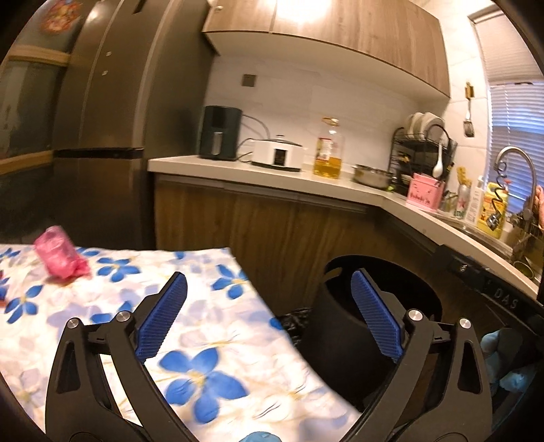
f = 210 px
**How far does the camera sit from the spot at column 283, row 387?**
177 mm.

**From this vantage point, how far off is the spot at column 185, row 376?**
161 mm.

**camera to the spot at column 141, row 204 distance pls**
743 mm.

